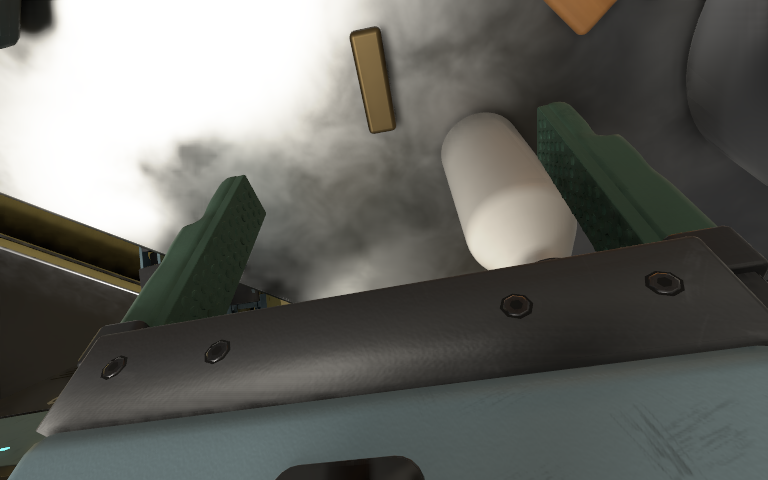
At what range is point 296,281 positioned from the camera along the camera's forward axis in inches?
17.78

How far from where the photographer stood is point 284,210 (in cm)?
39.3

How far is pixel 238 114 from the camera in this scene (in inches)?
13.13

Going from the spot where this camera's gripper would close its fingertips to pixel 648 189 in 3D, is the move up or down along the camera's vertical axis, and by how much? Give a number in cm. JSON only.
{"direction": "down", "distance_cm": 1.7}

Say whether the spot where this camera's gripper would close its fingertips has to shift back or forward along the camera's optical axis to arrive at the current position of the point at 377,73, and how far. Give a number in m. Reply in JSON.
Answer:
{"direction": "forward", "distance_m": 0.153}

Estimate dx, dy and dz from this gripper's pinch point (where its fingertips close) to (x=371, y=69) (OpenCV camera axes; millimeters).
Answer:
(-11, -103, 151)

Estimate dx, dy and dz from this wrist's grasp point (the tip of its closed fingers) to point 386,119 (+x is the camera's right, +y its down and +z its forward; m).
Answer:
(0.000, -0.072, 0.175)

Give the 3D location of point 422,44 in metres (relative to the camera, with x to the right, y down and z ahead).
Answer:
(0.030, -0.152, 0.303)

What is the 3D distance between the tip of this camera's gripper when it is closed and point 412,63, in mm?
198

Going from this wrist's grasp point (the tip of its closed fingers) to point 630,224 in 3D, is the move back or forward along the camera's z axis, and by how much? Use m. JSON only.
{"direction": "back", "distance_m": 0.066}

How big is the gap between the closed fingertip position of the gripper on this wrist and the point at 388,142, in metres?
0.21

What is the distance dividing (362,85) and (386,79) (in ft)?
0.06

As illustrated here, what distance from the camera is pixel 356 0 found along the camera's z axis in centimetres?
28.5

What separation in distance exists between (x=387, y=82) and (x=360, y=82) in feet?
0.07

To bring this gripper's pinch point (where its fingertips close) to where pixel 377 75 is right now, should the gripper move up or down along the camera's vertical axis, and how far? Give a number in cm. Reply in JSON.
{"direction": "up", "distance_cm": 10.0}

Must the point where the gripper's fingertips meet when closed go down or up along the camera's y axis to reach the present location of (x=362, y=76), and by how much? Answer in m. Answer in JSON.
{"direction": "up", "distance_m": 0.099}

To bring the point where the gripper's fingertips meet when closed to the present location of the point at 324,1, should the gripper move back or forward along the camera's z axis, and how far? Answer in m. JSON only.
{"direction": "forward", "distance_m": 0.135}

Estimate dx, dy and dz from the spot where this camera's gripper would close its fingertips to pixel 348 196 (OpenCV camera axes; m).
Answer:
(-0.037, -0.014, 0.234)

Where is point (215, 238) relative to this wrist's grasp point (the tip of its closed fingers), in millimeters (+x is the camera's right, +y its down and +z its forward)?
(-55, 28, -26)

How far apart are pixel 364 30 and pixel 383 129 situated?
0.249 feet
